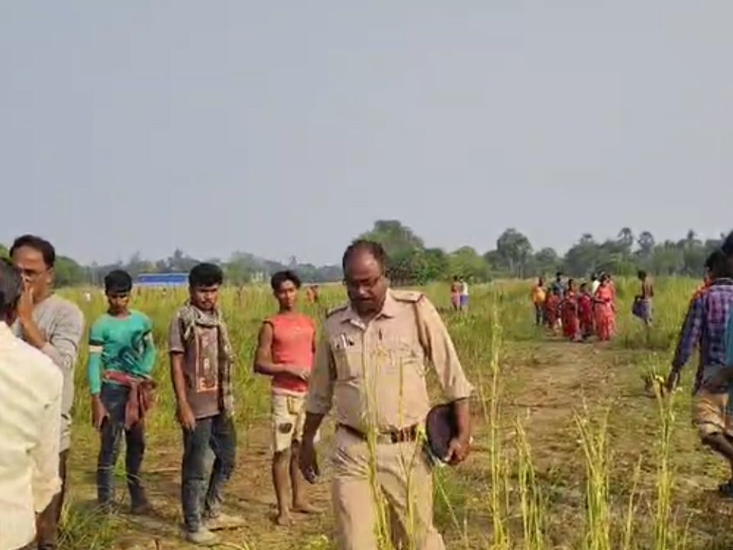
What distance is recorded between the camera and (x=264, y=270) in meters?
63.8

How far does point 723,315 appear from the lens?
5.56 metres

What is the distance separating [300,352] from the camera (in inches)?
227

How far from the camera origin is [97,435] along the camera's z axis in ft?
27.7

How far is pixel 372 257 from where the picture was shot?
3579 millimetres

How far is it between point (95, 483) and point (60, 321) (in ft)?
10.2

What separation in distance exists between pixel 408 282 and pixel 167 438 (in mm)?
23414

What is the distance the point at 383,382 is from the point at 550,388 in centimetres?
839

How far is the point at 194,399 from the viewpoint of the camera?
533 cm

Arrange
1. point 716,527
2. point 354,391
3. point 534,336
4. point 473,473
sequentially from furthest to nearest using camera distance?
point 534,336, point 473,473, point 716,527, point 354,391

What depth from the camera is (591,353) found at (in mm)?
16079

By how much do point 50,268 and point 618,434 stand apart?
5189 mm

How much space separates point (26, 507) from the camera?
2740mm

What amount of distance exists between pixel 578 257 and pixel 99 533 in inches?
2915

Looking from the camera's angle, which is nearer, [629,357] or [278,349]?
[278,349]

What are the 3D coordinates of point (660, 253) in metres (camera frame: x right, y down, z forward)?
(20.67, -1.53, 69.08)

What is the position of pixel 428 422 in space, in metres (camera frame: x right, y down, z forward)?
(0.22, 0.53, 3.50)

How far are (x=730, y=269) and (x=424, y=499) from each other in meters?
1.97

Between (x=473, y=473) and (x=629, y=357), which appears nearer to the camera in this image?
(x=473, y=473)

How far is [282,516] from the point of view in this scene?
575 cm

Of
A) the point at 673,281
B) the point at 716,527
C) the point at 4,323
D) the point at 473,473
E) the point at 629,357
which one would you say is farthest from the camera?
the point at 673,281

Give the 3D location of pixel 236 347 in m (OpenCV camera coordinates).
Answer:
(-1.62, 0.91, 12.16)

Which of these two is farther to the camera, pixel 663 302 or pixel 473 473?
pixel 663 302
